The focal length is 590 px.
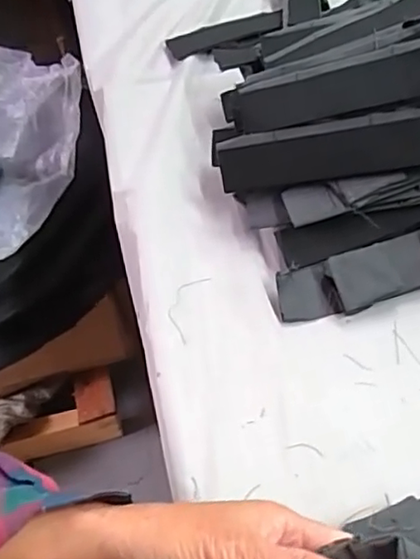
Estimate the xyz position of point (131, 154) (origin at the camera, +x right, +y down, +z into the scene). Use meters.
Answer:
(-0.076, -0.125, 0.606)

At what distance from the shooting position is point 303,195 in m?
0.50

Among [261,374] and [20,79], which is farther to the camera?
[20,79]

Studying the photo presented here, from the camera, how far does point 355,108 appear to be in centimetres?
46.9

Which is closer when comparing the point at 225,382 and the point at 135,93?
the point at 225,382

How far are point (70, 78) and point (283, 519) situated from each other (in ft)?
2.66

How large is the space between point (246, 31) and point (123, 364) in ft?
2.28

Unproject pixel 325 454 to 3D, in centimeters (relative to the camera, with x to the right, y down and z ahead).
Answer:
(8.0, 12.1, 40.6)

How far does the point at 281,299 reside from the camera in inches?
18.95

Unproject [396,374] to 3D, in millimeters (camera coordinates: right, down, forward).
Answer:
(142, 72, 439)

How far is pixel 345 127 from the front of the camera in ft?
1.56

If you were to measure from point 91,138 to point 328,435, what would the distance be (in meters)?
0.70

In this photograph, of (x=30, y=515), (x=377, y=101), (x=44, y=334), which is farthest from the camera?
(x=44, y=334)

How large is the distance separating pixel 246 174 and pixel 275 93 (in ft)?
0.24

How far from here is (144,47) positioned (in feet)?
2.41

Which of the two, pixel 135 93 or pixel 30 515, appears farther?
pixel 135 93

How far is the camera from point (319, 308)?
47.6 cm

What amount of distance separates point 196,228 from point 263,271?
7.6 cm

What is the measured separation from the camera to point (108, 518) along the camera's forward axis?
280 millimetres

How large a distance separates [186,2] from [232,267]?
1.442ft

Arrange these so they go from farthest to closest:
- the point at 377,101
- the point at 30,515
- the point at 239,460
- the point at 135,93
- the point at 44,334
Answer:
the point at 44,334, the point at 135,93, the point at 377,101, the point at 239,460, the point at 30,515

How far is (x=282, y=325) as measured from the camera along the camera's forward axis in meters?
0.47

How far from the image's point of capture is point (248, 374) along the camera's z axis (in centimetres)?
45.0
